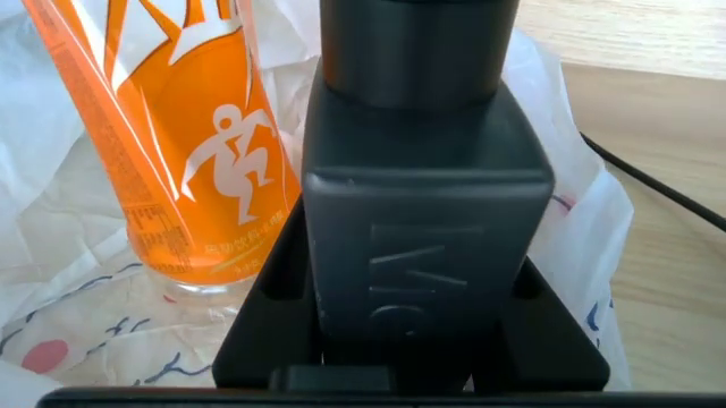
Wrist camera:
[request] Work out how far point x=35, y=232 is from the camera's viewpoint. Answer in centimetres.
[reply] Close to 15.9 cm.
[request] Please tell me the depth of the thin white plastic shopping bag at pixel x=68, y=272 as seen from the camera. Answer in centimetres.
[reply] Looks like 14.9 cm.
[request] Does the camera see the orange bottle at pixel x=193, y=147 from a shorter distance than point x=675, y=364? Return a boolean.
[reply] true
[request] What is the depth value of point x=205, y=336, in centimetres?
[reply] Around 13.1 cm.
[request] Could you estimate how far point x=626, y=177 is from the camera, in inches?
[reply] It's about 8.9 in away.
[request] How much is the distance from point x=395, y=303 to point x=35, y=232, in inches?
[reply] Straight line: 6.8 in.
